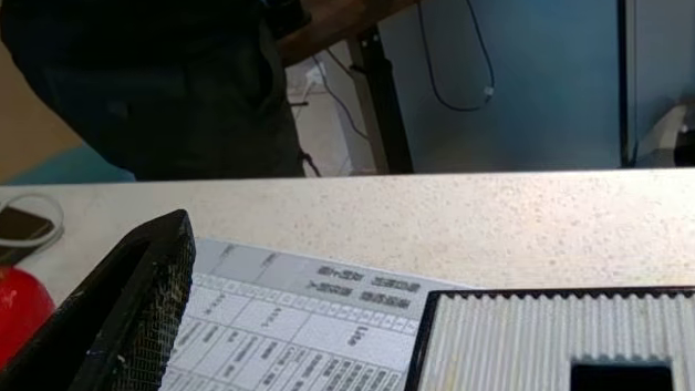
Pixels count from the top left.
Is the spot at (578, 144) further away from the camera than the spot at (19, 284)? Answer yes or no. yes
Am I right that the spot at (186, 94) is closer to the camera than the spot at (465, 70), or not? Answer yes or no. yes
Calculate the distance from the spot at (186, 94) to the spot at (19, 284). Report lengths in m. 0.419 m
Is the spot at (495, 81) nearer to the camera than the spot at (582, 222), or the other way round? the spot at (582, 222)
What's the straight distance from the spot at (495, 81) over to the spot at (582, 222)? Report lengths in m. 1.335 m
